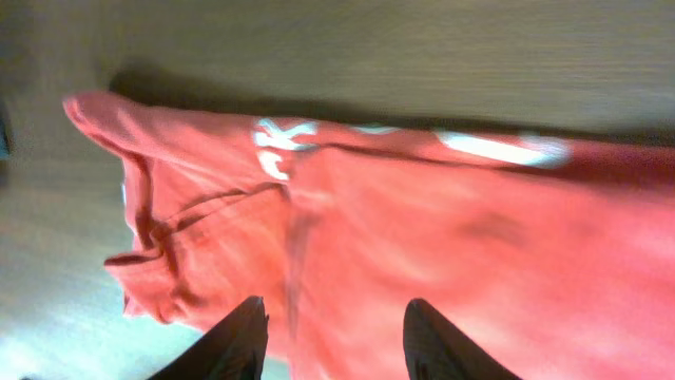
Question: What is the Euclidean distance from the gripper fingertips to the fabric at x=339, y=220? In cm, please. A rough figure will do.
Answer: 11 centimetres.

